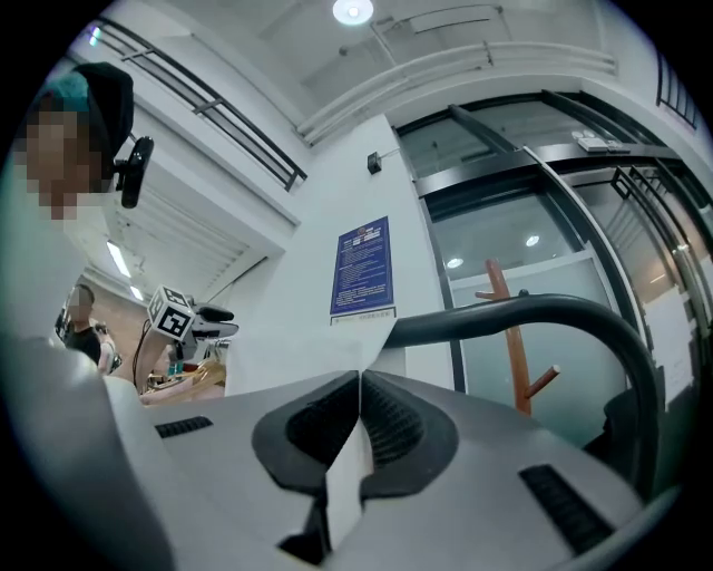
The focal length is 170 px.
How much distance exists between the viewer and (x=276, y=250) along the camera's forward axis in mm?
1294

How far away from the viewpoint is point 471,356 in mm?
671

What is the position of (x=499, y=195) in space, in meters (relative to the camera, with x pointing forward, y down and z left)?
(0.893, -0.648, -0.966)

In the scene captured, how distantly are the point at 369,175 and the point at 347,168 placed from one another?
45.0 cm

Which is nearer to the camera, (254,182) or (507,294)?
(507,294)

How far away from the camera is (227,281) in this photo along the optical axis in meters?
1.947

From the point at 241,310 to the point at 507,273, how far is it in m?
2.072

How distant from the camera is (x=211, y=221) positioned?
95.7 cm

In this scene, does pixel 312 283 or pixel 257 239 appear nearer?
pixel 312 283

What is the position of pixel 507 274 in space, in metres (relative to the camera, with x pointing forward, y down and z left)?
(0.708, -0.069, -0.751)

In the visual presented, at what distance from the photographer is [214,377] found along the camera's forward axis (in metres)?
0.332

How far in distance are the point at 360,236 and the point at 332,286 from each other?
28.0cm

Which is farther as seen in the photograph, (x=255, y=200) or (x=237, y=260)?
(x=237, y=260)

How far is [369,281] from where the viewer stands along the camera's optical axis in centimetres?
67.7

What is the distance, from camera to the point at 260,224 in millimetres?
1122

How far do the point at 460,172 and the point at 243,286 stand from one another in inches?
89.57

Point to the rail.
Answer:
[524, 312]

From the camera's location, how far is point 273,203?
1.189 meters
